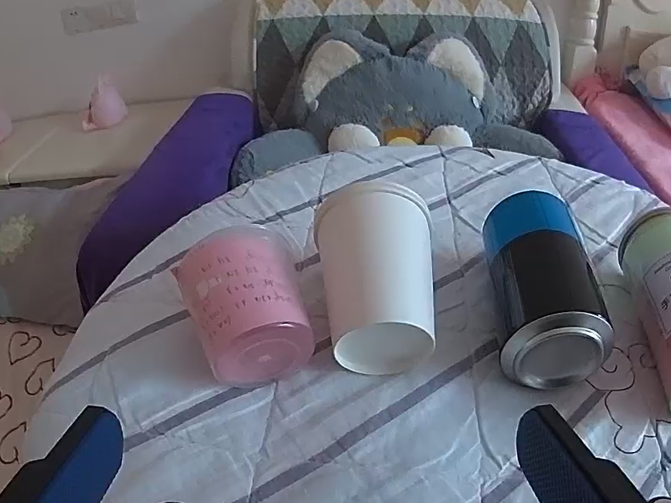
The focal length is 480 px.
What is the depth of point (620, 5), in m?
0.883
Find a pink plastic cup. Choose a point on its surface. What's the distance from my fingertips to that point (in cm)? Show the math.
Where the fingertips would meet: pixel (315, 396), depth ≈ 13.1 cm
Pink plastic cup: pixel (245, 317), depth ≈ 22.4 cm
Forward = object depth - fingertip depth = 22.4 - 13.1 = 9.3 cm
Right of the fingertips ≈ -3.4 cm
Down from the fingertips ≈ -1.3 cm
Distance = sqrt(forward^2 + right^2 + down^2) = sqrt(9.3^2 + (-3.4)^2 + (-1.3)^2) = 10.0 cm
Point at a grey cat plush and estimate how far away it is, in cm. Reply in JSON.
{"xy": [393, 99], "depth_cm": 84.3}
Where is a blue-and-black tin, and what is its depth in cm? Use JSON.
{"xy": [544, 290], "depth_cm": 22.3}
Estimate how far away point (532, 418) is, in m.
0.102
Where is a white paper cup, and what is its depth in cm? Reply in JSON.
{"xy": [376, 281], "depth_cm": 23.8}
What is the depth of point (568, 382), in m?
0.228
